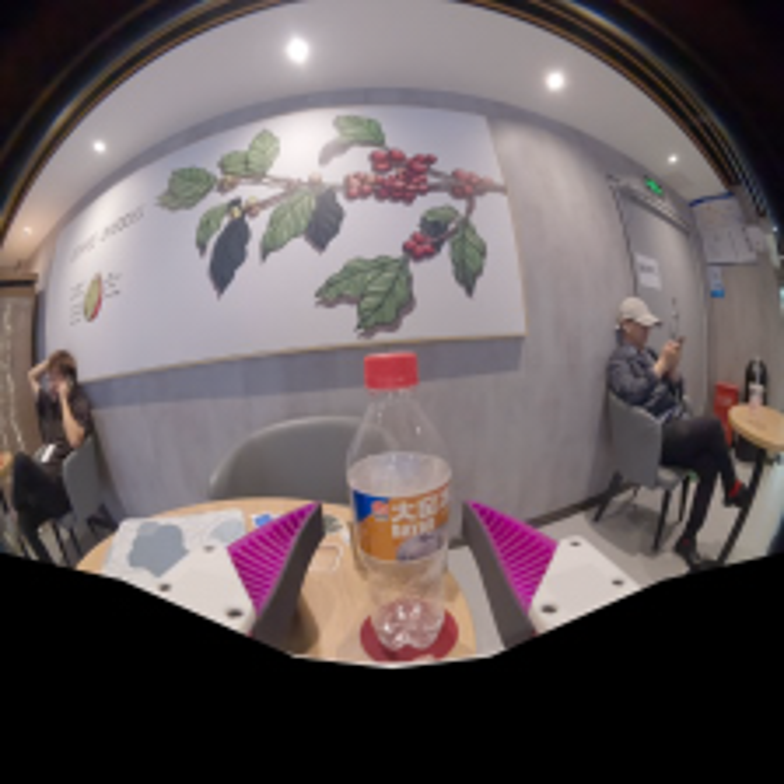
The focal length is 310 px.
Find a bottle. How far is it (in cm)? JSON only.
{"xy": [397, 470], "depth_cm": 16.1}
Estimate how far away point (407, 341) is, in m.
1.193
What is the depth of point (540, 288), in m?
1.259
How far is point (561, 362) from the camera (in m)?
1.319
